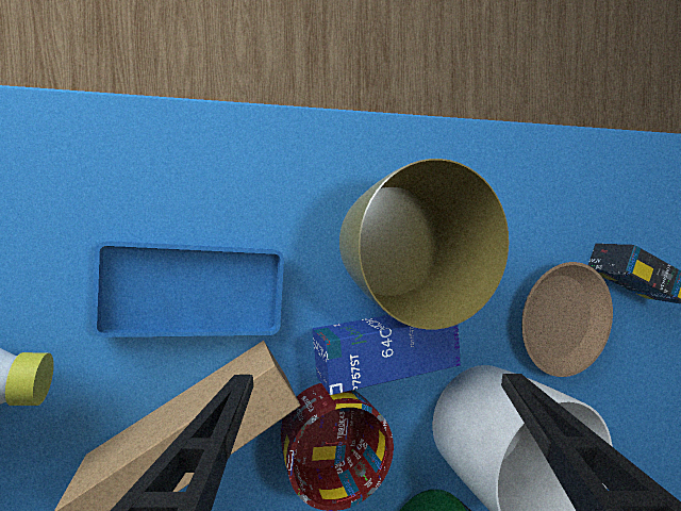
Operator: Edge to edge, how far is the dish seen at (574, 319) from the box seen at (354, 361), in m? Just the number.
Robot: 0.081
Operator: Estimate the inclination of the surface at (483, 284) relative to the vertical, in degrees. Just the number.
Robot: 5
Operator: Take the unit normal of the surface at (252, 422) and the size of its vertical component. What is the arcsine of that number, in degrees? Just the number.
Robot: 90
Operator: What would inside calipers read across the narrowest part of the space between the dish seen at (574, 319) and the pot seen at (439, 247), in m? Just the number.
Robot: 0.088
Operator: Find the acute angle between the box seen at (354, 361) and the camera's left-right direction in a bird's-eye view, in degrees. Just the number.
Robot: 5
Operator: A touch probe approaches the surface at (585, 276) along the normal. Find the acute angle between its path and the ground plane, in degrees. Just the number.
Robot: 43
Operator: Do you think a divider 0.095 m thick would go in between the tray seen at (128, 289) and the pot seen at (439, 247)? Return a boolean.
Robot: false
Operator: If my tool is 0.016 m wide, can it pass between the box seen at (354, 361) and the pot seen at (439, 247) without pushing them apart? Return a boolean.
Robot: false
